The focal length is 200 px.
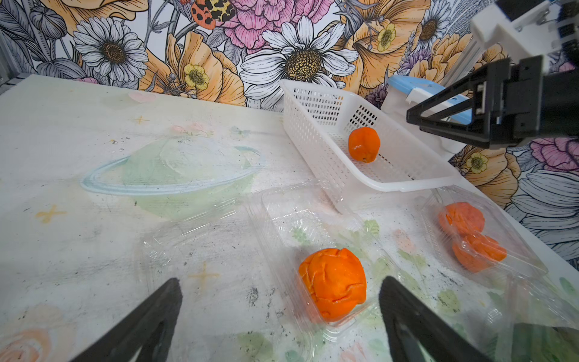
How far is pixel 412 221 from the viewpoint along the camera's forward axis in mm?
385

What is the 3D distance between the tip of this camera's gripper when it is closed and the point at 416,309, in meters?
0.05

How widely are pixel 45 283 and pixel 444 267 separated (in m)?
0.50

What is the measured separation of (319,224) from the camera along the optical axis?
0.32 m

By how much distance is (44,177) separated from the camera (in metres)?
0.24

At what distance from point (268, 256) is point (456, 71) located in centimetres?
87.6

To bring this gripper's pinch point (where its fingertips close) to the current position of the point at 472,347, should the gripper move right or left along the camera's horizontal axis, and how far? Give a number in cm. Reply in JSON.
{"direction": "right", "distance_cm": 5.5}

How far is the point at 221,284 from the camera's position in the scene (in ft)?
0.71

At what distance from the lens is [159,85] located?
49.7cm

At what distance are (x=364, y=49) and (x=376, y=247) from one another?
1.710 ft

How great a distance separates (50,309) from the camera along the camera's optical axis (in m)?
0.17

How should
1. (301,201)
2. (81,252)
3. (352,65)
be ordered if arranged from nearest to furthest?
1. (81,252)
2. (301,201)
3. (352,65)

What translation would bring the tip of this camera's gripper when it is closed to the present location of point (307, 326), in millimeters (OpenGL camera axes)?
(25, -98, -117)

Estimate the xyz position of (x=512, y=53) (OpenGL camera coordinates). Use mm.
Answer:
(220, 109, -194)

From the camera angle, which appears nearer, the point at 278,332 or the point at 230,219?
the point at 278,332

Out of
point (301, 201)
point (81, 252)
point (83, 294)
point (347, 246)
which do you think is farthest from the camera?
point (301, 201)

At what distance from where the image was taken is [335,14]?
1.652 ft

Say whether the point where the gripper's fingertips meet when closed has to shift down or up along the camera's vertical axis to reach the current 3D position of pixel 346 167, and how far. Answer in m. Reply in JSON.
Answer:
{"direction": "up", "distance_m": 0.061}

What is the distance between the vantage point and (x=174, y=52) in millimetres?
465

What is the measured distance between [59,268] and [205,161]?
0.661 feet

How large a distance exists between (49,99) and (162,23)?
245mm

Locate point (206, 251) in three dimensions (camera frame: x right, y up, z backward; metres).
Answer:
(-0.090, -0.083, -0.238)

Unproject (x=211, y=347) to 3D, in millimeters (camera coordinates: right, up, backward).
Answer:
(-63, -143, -180)

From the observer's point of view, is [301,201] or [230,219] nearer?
[230,219]

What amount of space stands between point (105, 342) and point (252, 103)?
0.58m

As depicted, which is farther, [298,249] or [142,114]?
[142,114]

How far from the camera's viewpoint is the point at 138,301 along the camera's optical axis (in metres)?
0.19
